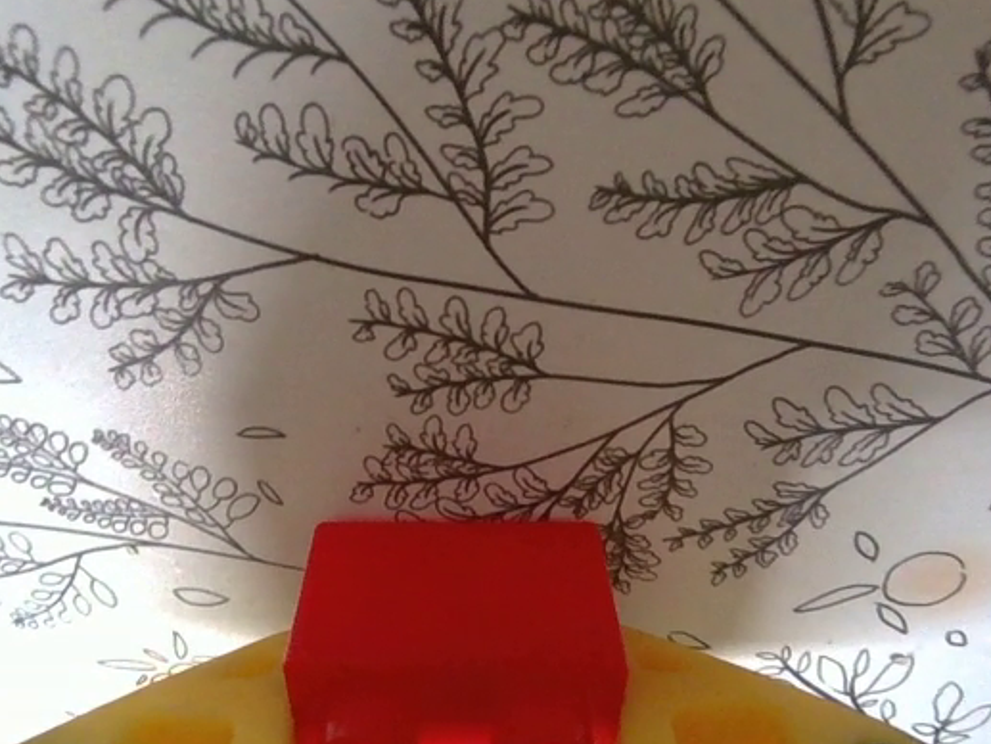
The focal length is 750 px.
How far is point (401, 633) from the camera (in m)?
0.075
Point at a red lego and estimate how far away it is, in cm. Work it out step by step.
Pixel: (453, 622)
Endpoints: (288, 681), (625, 681)
Apparent span = 625 - 288 = 337 px
Actual span ≈ 3.3 cm
Depth = focal length × actual span / apparent span = 750 × 3.3 / 337 = 7.3 cm
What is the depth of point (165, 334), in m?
0.075
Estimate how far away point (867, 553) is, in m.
0.085
